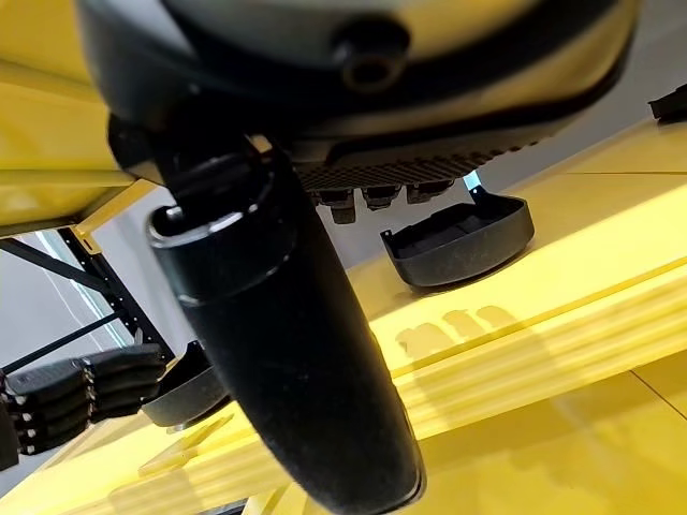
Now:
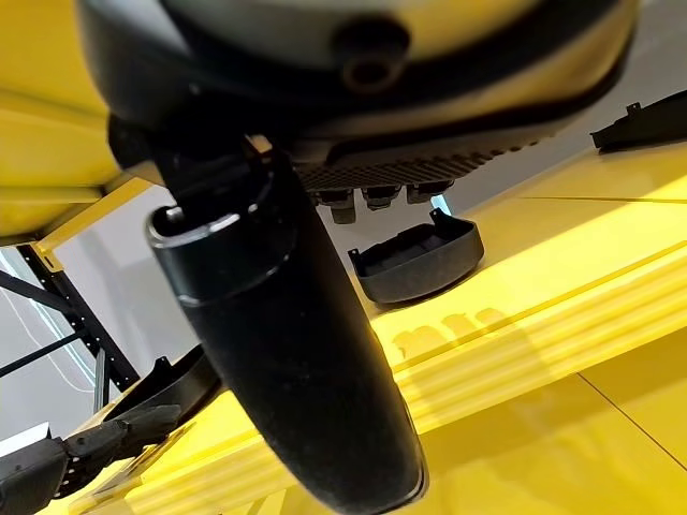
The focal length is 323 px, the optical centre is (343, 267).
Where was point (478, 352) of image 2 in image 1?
[530, 340]
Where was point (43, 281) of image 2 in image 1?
[83, 263]
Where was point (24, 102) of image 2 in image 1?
[58, 83]
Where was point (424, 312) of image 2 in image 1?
[464, 298]
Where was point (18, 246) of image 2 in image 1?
[59, 229]
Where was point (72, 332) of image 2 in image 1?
[111, 312]
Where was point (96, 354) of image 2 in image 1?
[134, 333]
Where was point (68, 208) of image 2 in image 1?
[103, 192]
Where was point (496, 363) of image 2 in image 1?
[550, 352]
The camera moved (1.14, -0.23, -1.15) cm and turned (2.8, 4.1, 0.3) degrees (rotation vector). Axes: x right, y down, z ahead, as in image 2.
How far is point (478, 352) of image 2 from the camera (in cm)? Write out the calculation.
Same point in image 1: (530, 340)
Lens distortion: small
Without the rotation = (530, 340) rotated by (-2.8, -4.1, -0.3) degrees = (503, 353)
Parallax in x = 503 - 478 = 25 px
Pixels from centre = 503 - 343 = 160 px
Depth = (focal length * move right - pixels from centre * move ahead) / parallax = (323 * 1.14 - 160 * (-1.15)) / 25 = (368.22 - (-184)) / 25 = 552.22 / 25 = 22.1 cm
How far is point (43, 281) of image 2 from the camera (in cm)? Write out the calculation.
Same point in image 1: (83, 263)
Lens distortion: small
Without the rotation = (83, 263) rotated by (-2.8, -4.1, -0.3) degrees = (42, 281)
Parallax in x = 42 - 43 = -1 px, too small to triangulate
Estimated depth ~ 67.4 cm
